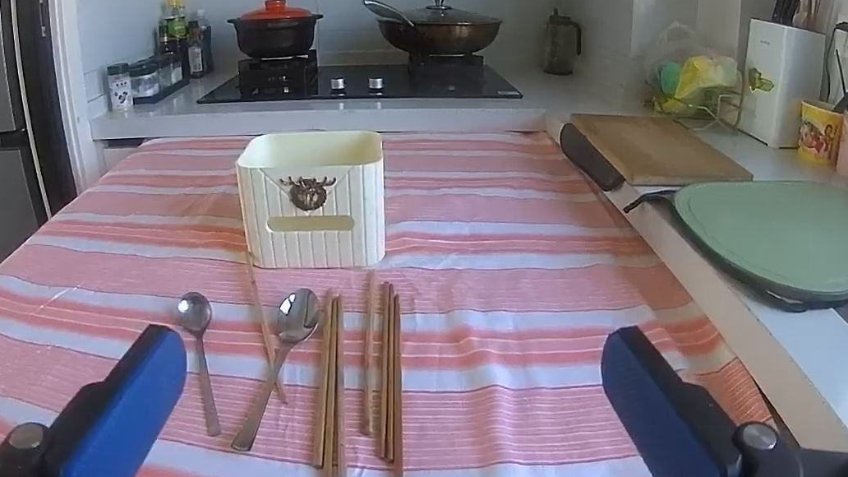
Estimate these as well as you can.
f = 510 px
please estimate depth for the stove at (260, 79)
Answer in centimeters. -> 124.4 cm
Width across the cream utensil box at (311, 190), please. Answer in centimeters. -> 15.6 cm
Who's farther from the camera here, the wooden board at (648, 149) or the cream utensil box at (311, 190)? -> the wooden board
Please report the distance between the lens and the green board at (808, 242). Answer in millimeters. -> 434 mm
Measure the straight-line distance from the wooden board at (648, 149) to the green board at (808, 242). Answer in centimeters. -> 31.8 cm
